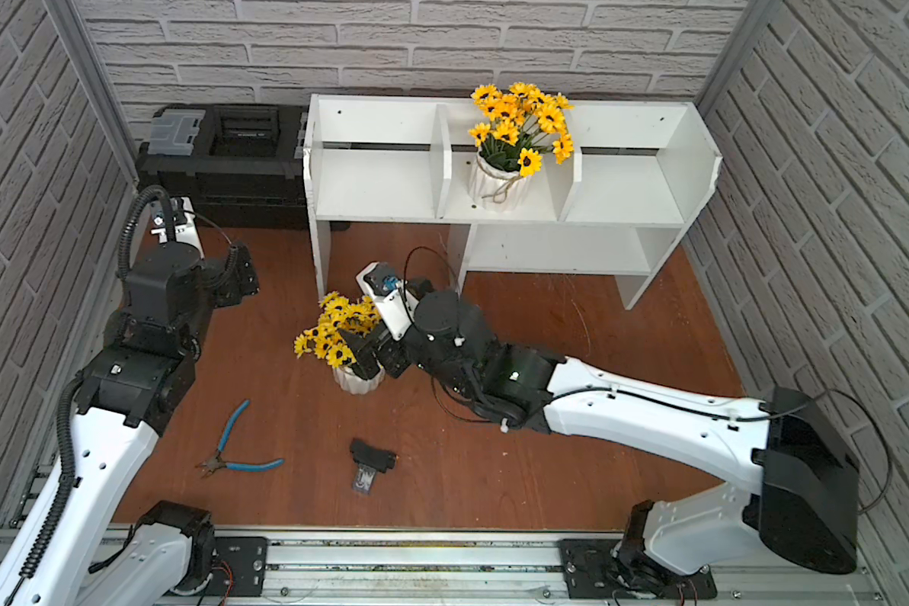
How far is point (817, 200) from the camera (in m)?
0.835
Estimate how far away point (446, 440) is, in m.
0.874
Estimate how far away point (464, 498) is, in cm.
82.2
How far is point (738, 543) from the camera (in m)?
0.523
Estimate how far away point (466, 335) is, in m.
0.538
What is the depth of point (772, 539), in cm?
45.7
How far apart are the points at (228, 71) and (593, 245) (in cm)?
76.4
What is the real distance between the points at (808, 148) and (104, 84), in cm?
122.8
